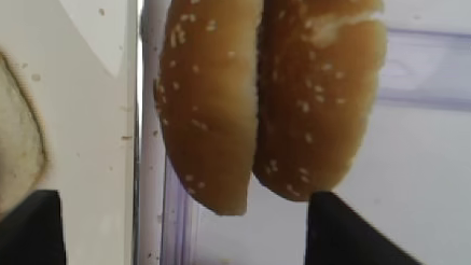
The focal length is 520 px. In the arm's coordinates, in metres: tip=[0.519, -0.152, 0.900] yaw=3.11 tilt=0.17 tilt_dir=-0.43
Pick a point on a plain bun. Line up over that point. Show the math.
Plain bun: at (206, 92)
Where the gripper would land: (203, 163)
Offset right in the picture ~ 0.000 m
Offset up in the picture ~ 0.022 m
Picture right, in the arm's axes = (cos(yaw), sin(yaw)) = (cos(3.11), sin(3.11)) = (-1.000, 0.032)
Picture up, in the arm's axes = (-sin(yaw), cos(yaw)) = (-0.032, -1.000)
Move = offset right * picture right + offset up * picture up = 0.000 * (-1.000, 0.032) + 0.022 * (-0.032, -1.000) = (-0.001, -0.022) m
Goal = tip + move = (0.519, -0.152) + (-0.001, -0.022) = (0.518, -0.174) m
Length of the move = sqrt((-0.001)**2 + (-0.022)**2) = 0.022 m
Lined up before the move (within 0.02 m)? 0.022 >= 0.02, so no
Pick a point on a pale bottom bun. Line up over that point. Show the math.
Pale bottom bun: at (16, 149)
Where the gripper would land: (203, 163)
Offset right in the picture ~ -0.094 m
Offset up in the picture ~ -0.035 m (as if seen from straight overhead; perspective puts the point's pixel above the landing spot)
Picture right, in the arm's axes = (cos(yaw), sin(yaw)) = (cos(3.11), sin(3.11)) = (-1.000, 0.032)
Picture up, in the arm's axes = (-sin(yaw), cos(yaw)) = (-0.032, -1.000)
Move = offset right * picture right + offset up * picture up = -0.094 * (-1.000, 0.032) + (-0.035) * (-0.032, -1.000) = (0.095, 0.032) m
Goal = tip + move = (0.519, -0.152) + (0.095, 0.032) = (0.614, -0.120) m
Length of the move = sqrt(0.095**2 + 0.032**2) = 0.100 m
Lined up before the move (within 0.02 m)? 0.100 >= 0.02, so no
